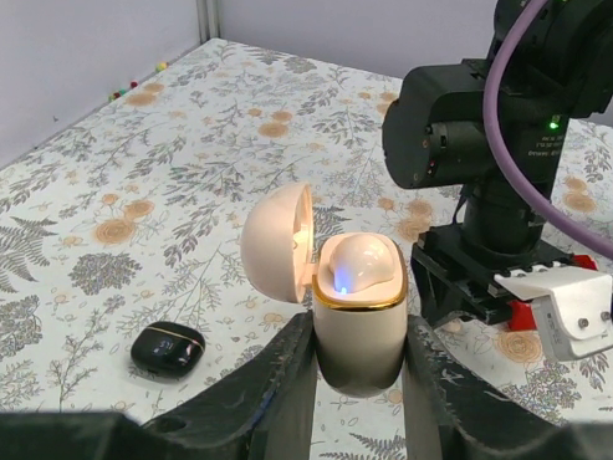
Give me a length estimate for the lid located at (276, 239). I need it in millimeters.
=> 26 mm
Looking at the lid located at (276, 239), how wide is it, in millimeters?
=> 17 mm
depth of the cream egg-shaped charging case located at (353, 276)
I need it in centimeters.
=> 12.1 cm
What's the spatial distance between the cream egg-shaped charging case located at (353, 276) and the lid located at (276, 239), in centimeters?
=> 1.9 cm
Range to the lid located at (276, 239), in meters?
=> 0.117 m
